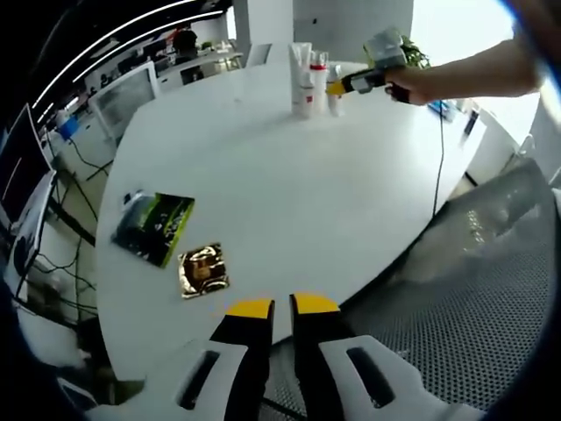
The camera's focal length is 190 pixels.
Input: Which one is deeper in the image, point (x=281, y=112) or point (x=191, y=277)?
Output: point (x=281, y=112)
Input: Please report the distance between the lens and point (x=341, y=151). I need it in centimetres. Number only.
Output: 32.8
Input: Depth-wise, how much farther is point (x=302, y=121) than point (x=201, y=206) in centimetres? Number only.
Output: 13.8
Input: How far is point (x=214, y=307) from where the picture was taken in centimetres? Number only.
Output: 17.8
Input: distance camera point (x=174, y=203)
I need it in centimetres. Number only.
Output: 25.8
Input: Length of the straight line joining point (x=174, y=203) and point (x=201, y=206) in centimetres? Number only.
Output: 4.9
